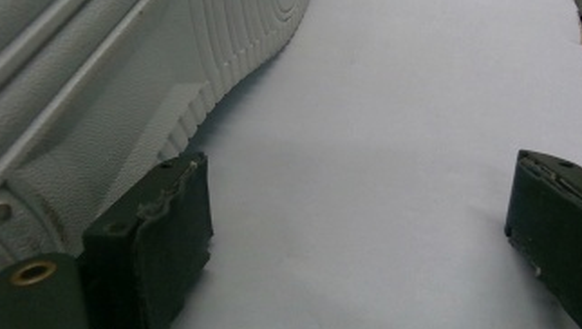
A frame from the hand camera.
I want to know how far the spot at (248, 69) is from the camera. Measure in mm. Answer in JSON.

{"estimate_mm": 134}

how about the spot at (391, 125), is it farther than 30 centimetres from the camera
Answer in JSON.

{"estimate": false}

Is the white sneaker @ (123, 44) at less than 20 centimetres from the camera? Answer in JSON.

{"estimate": true}

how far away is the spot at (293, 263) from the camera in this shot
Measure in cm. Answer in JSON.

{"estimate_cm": 10.3}

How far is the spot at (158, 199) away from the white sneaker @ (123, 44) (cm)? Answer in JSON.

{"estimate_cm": 3.4}

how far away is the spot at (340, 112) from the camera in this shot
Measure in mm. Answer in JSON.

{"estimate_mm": 136}

